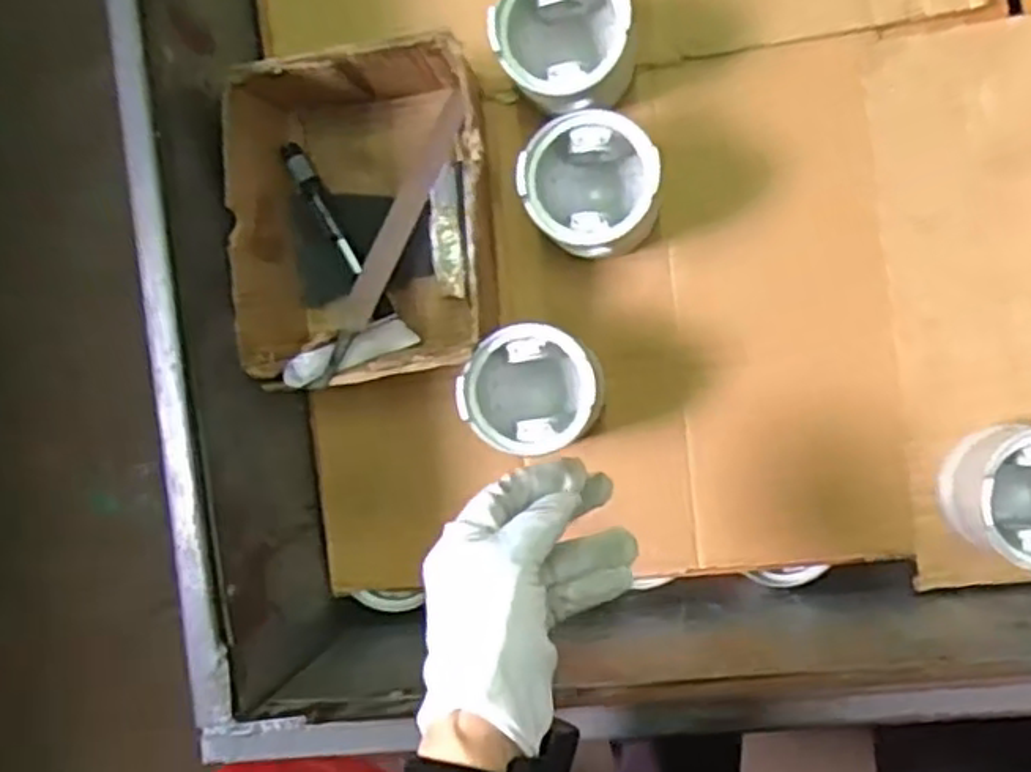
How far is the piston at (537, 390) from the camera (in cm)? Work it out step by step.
Edges: (455, 390), (602, 390)
Physical size: about 9.9 cm
Apparent size = 602 - 455 = 147 px
Focal length: about 910 px
Distance from the camera = focal length * physical size / apparent size = 910 * 9.9 / 147 = 61.3 cm
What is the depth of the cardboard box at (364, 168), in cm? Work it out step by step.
Edges: (358, 49), (358, 384)
Physical size: about 24.0 cm
Apparent size = 384 - 49 = 335 px
Distance from the camera = focal length * physical size / apparent size = 910 * 24.0 / 335 = 65.2 cm
